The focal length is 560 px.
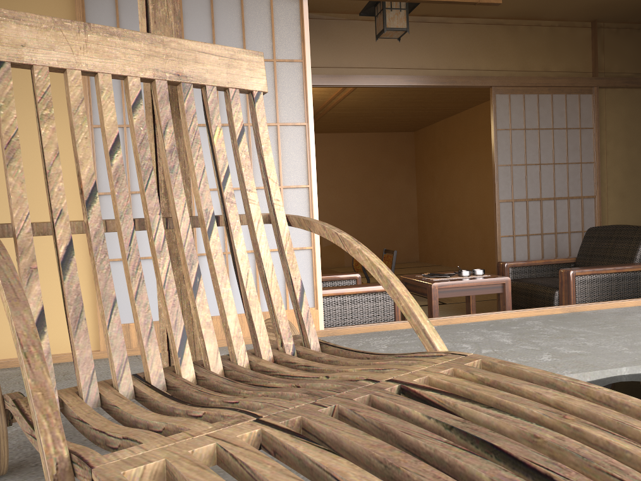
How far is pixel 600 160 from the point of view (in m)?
4.93

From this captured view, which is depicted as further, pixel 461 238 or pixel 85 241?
pixel 461 238

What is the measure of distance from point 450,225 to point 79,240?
779 cm

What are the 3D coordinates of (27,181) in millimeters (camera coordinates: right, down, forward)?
(-1227, -249, 2352)

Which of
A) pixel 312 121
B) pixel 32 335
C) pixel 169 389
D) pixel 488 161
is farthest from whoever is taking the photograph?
pixel 488 161

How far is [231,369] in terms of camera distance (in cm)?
106

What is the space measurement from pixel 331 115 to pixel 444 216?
2.68 meters

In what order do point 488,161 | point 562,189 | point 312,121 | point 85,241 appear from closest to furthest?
point 85,241
point 312,121
point 562,189
point 488,161

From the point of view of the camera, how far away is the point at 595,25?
4.81 meters

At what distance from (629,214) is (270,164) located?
468cm

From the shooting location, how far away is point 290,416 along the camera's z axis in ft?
2.23

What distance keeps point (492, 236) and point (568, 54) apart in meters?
3.72

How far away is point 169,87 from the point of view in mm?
1408

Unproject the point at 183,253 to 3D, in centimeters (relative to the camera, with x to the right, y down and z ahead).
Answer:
(-27, 3, 112)

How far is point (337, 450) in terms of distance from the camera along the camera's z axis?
2.06ft

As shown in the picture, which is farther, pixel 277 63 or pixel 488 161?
pixel 488 161

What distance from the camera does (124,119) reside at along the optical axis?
241 cm

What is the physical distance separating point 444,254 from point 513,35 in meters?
5.47

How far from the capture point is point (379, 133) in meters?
10.6

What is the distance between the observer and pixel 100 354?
2400 mm

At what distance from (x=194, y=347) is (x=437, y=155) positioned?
8889 mm

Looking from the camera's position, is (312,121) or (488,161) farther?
(488,161)

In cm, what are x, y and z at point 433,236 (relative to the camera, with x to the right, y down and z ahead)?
(205, -8, 1018)
